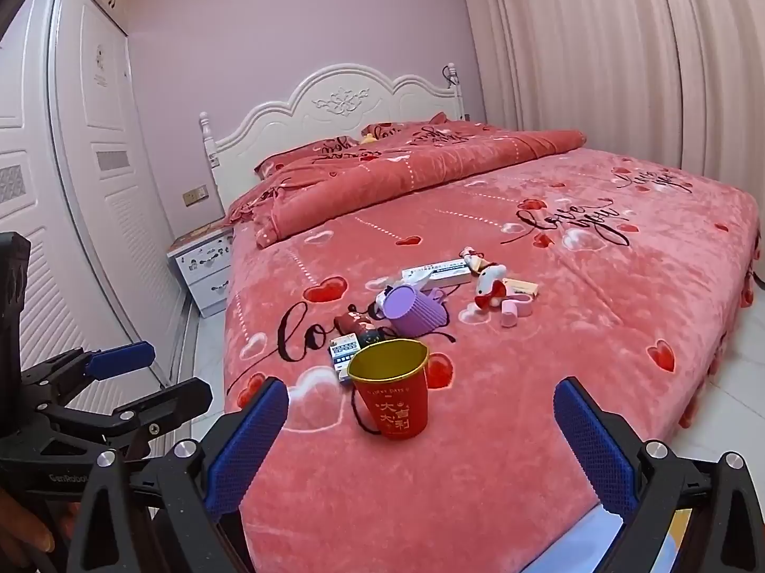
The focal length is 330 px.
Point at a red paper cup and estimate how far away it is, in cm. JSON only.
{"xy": [402, 390], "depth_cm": 26.1}
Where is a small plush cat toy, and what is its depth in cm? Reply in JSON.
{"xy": [490, 283], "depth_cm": 44.9}
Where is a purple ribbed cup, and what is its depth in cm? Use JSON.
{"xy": [413, 314], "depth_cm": 42.1}
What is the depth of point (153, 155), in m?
1.395
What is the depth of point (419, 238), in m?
0.734
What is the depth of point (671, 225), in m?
0.599
